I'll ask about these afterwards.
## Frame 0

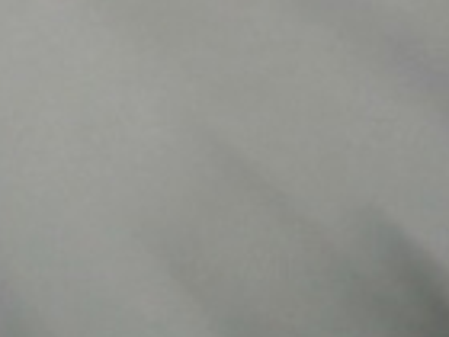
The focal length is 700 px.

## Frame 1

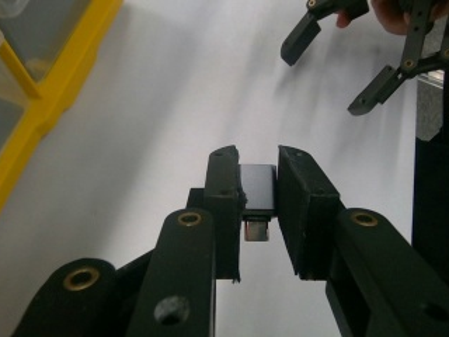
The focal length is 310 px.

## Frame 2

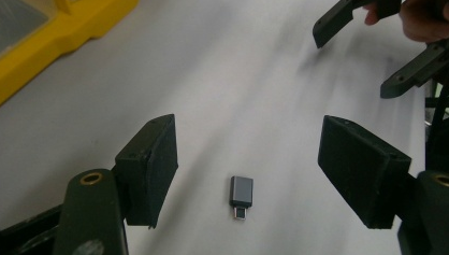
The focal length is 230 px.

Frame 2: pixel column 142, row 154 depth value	7.1 cm.
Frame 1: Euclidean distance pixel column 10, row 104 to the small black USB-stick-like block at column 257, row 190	17.8 cm.
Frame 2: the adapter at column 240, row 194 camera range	15.3 cm.
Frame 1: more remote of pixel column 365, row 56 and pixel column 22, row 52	Pixel column 365, row 56.
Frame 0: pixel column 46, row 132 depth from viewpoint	16.4 cm.
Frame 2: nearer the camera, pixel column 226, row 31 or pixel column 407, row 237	Pixel column 407, row 237.
